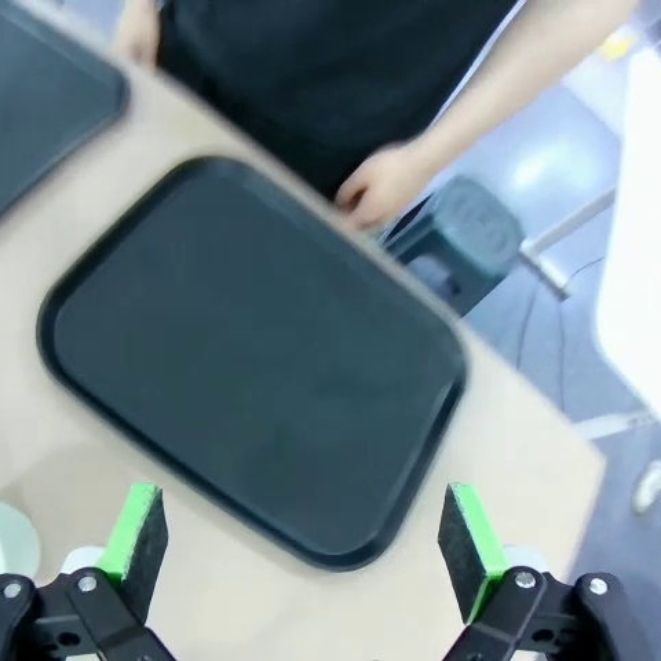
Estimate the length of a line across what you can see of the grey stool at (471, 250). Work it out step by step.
Real size: about 27.8 cm
Edges: (420, 205), (503, 278)
Size in pixels = sqrt((503 - 420)^2 + (278 - 205)^2) = 111 px
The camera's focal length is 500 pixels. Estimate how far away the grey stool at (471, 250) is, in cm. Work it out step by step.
Distance = focal length * real size / size in pixels = 500 * 27.8 / 111 = 125.2 cm
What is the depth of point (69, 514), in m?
0.32
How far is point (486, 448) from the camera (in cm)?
47.0
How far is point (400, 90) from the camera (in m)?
0.46
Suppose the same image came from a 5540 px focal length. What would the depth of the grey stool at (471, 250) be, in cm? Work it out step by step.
Distance = focal length * real size / size in pixels = 5540 * 27.8 / 111 = 1387.5 cm
